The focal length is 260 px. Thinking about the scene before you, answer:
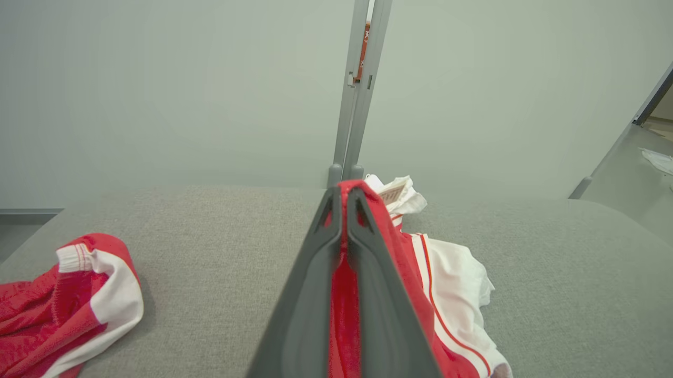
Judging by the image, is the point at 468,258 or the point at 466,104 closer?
the point at 468,258

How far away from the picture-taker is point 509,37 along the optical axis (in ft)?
2.064

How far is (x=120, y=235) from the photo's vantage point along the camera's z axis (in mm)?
310

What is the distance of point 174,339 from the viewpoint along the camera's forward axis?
0.221 meters

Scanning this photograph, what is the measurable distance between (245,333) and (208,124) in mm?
549

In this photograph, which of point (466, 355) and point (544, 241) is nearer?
point (466, 355)

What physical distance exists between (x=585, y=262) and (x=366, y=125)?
52.6cm

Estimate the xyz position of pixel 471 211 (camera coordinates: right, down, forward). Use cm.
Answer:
(23.2, 5.4, 44.1)

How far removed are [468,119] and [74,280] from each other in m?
0.851

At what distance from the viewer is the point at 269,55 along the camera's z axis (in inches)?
22.65

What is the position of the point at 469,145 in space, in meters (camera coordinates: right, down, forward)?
(0.410, -0.110, 0.793)

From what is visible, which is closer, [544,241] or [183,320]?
[183,320]

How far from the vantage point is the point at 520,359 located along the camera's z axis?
0.779ft

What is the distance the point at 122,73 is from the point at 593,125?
1359mm

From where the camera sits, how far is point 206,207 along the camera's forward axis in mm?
372

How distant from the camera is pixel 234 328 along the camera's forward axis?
0.234 meters

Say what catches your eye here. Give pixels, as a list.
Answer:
- red cloth (344, 294)

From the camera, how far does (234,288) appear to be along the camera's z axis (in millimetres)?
267
